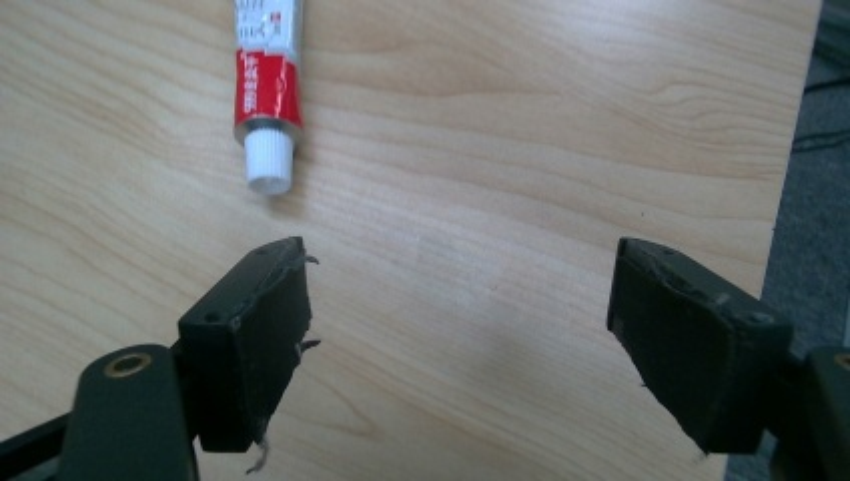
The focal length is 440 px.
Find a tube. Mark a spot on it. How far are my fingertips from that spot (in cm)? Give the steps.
Where the fingertips would meet: pixel (458, 265), depth ≈ 11.2 cm
Tube: pixel (267, 115), depth ≈ 13.4 cm
Forward = object depth - fingertip depth = 13.4 - 11.2 = 2.2 cm
Right of the fingertips ≈ -5.7 cm
Down from the fingertips ≈ -4.5 cm
Distance = sqrt(forward^2 + right^2 + down^2) = sqrt(2.2^2 + (-5.7)^2 + (-4.5)^2) = 7.6 cm
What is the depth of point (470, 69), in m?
0.17
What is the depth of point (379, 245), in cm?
14.5
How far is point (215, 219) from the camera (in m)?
0.14
